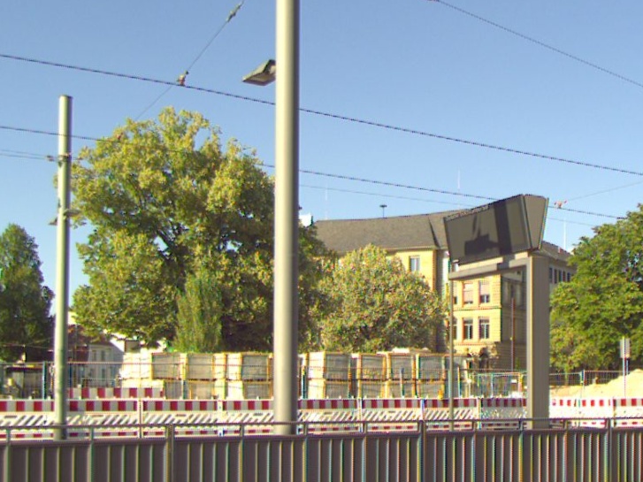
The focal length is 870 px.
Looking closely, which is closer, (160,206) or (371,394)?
(371,394)

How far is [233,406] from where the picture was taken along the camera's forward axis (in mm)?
23444

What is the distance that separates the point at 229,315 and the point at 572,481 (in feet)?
180

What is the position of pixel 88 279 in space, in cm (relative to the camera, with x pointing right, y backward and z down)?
(-1697, -6429, 278)

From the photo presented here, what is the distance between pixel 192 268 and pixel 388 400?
36.1 metres

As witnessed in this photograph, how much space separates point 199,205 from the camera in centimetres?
6285

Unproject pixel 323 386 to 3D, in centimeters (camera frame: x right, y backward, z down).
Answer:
(5, -2615, 423)

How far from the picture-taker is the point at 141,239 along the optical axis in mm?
59185

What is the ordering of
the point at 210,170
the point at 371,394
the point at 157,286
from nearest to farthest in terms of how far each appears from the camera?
1. the point at 371,394
2. the point at 157,286
3. the point at 210,170

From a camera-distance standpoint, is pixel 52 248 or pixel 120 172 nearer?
pixel 52 248

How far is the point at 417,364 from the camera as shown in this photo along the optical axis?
1075 inches

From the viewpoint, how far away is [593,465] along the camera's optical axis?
10509mm

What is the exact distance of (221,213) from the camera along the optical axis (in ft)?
206

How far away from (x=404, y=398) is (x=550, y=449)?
15863mm

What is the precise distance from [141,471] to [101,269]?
6265 centimetres

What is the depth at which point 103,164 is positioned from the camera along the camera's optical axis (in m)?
63.1

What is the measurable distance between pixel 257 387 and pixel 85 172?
3958 centimetres

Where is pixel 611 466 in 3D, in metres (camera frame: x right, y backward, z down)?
(3.68, -10.69, 2.74)

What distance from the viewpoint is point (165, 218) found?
210 feet

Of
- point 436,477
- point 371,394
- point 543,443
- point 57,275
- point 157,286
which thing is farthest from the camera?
point 157,286

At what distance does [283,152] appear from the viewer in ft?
30.1

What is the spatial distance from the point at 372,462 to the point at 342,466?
0.35 meters

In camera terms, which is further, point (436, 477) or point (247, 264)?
point (247, 264)
